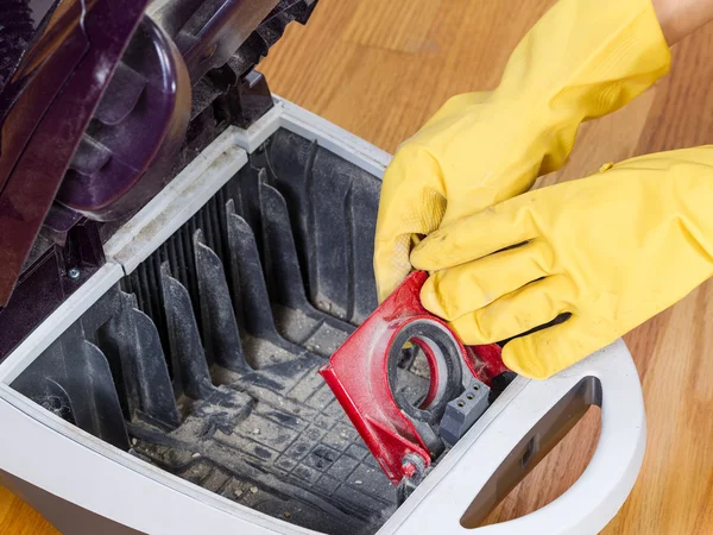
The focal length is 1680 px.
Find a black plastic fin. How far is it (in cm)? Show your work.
Position in the image: (218, 309)
Endpoints: (199, 231), (231, 369)
Apparent size = √((231 − 199)² + (369 − 231)²) = 142 px
Real size ≈ 7.7 cm
Distance from the camera = focal length × real size ÷ apparent size = 1680 × 7.7 ÷ 142 = 91.1 cm
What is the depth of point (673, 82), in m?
1.157
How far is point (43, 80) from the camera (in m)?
0.711
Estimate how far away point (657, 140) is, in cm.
112.6
